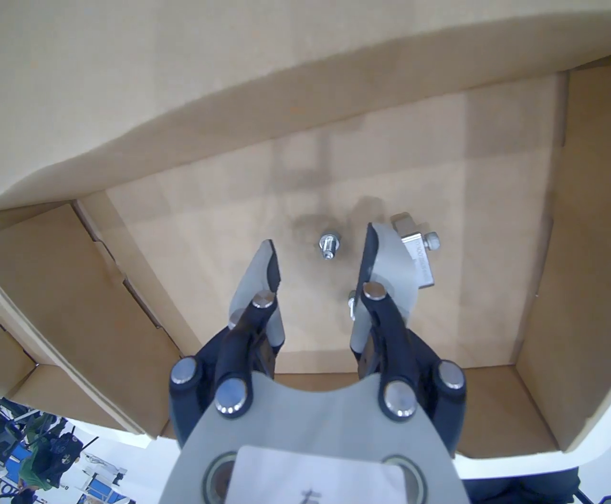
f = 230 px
### Find the real distance, not the image one, between point (464, 134) and point (271, 220). Answer in meters.
0.111 m

### In this picture, how far from the camera is the short silver hex bolt at (329, 245)? Answer in meters.
0.139 m

### Depth reading at point (464, 134)? Answer in meters.
0.110 m

### Relative to the camera, is point (102, 156) nearer than point (197, 259)?
yes

